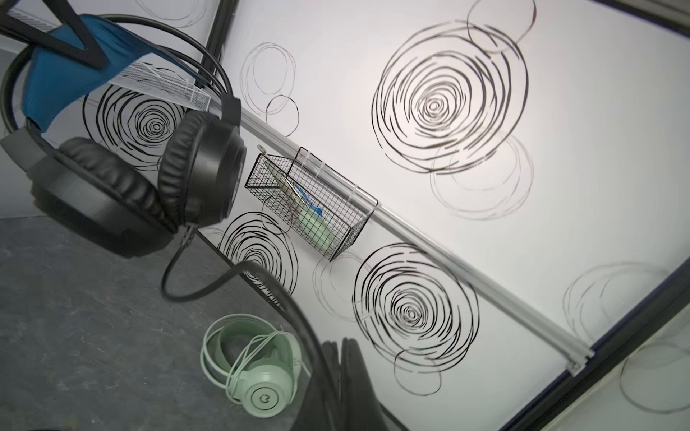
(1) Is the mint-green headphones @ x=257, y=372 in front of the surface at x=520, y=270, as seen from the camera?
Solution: yes
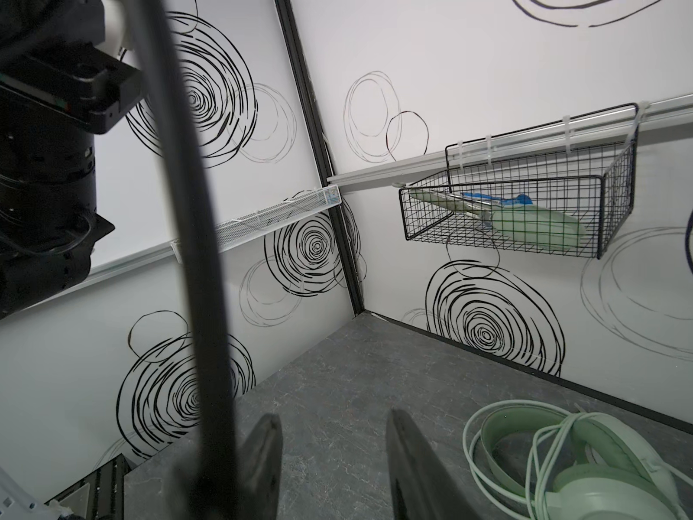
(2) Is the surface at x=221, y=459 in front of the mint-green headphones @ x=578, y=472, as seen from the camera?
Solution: yes
